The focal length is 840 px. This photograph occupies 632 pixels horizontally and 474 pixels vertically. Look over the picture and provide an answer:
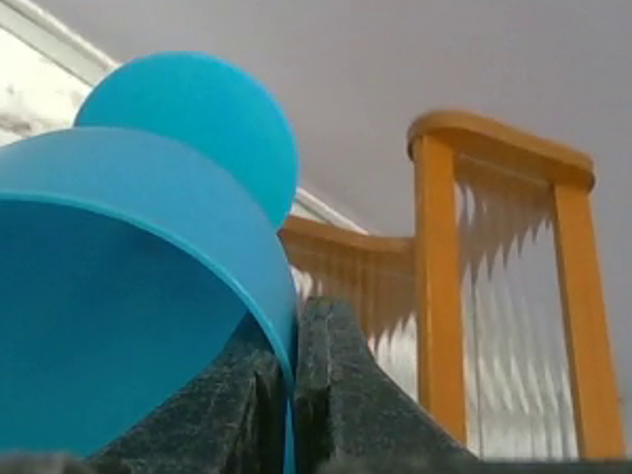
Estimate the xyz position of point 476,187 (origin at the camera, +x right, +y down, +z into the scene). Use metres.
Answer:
(0.083, -0.026, 0.429)

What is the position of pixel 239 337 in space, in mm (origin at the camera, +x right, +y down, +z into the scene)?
(-11, 14, 121)

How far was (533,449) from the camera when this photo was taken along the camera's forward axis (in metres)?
0.378

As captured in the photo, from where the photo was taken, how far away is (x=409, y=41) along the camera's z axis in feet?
1.950

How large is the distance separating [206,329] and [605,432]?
10.19 inches

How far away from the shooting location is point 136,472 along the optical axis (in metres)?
0.075

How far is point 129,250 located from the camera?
0.601 feet

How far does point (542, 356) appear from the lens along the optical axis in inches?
16.00

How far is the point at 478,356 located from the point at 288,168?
0.514ft

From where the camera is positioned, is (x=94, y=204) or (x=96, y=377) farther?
(x=96, y=377)

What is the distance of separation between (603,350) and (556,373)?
0.083ft

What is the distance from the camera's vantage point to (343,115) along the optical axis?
67.2 cm

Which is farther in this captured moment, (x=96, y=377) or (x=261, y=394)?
(x=96, y=377)

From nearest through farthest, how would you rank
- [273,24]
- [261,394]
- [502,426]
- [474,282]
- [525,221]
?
[261,394], [502,426], [474,282], [525,221], [273,24]

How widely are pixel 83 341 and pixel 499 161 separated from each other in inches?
11.62

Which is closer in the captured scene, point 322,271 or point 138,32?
point 322,271

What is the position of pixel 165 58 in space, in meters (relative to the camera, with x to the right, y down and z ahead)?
(-0.047, -0.056, 0.261)

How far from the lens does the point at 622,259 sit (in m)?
0.671

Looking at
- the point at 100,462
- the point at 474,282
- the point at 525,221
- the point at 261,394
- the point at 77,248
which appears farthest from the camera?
the point at 525,221

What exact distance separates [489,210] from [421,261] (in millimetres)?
68

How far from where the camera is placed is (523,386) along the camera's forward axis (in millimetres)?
393

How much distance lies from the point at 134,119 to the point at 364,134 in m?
0.430

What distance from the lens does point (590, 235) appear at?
1.420 feet
